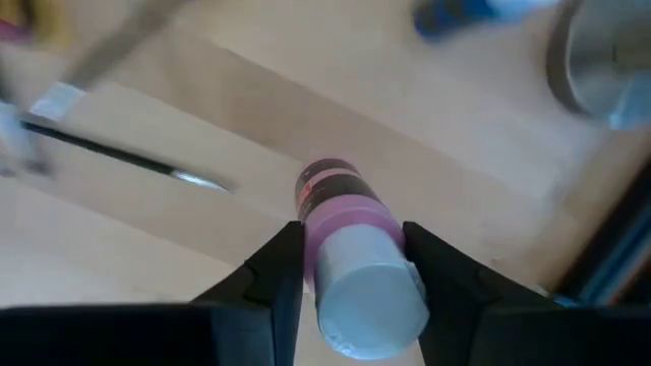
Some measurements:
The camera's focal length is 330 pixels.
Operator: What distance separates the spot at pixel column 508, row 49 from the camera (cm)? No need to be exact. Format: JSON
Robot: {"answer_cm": 21}
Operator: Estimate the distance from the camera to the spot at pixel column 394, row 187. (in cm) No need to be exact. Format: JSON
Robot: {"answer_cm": 24}
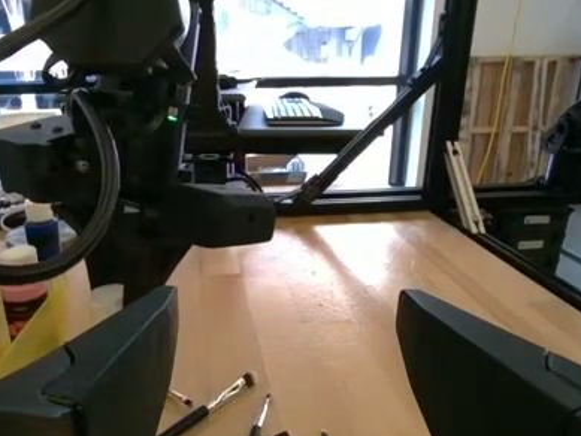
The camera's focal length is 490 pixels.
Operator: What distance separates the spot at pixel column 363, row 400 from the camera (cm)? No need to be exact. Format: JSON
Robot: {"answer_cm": 37}
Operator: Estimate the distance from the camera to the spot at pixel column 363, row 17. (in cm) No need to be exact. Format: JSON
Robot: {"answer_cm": 345}
